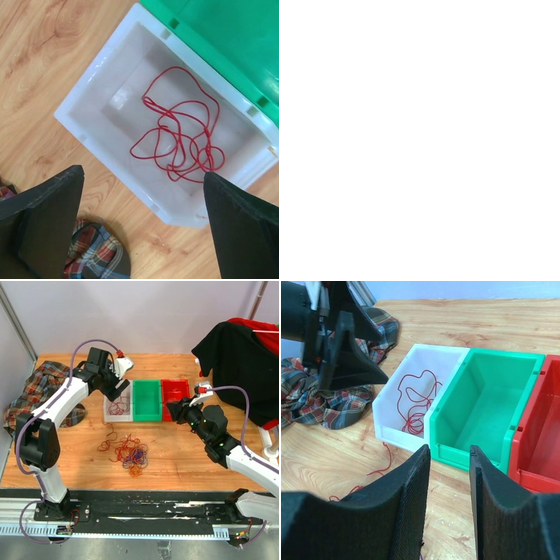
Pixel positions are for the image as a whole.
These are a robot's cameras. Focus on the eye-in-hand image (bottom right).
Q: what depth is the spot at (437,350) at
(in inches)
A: 17.1 inches.
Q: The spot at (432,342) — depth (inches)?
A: 22.9 inches.
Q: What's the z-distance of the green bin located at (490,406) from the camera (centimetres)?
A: 41.0 centimetres.
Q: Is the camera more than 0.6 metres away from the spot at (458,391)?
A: No.
